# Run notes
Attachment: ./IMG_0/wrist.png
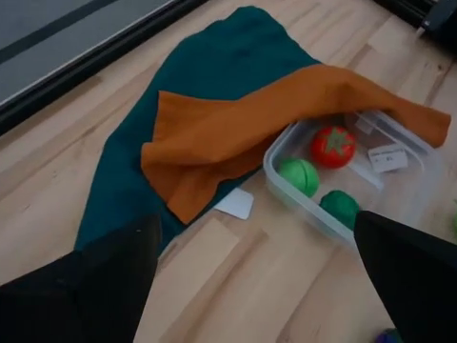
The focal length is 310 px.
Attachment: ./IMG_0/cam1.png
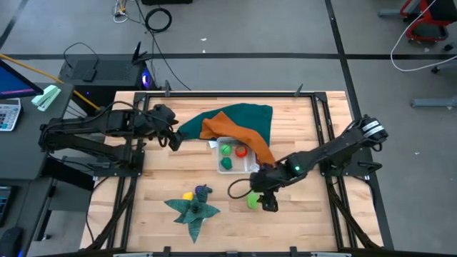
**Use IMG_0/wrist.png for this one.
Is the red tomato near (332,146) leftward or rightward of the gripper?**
right

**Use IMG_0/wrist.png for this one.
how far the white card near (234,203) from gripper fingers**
about 10.4 inches

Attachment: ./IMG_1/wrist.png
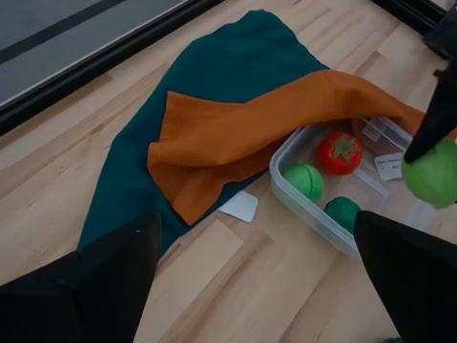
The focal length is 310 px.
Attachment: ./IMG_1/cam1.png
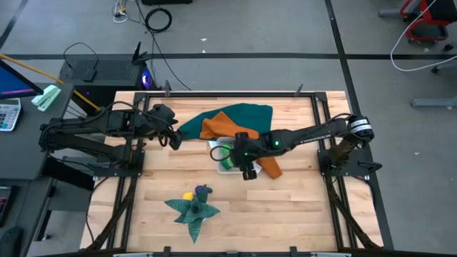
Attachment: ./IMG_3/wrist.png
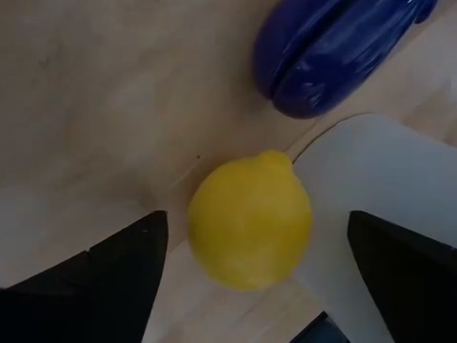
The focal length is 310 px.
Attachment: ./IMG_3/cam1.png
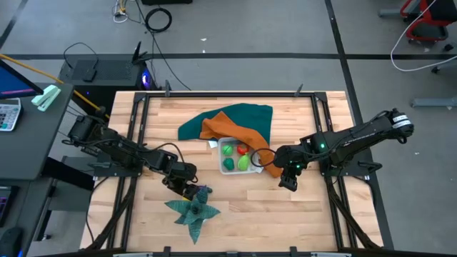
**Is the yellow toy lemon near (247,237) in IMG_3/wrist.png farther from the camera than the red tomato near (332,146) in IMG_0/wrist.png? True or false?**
false

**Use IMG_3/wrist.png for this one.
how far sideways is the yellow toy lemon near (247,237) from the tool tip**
0.2 inches left

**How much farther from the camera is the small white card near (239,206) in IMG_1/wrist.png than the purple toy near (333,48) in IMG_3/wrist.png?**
11.6 inches

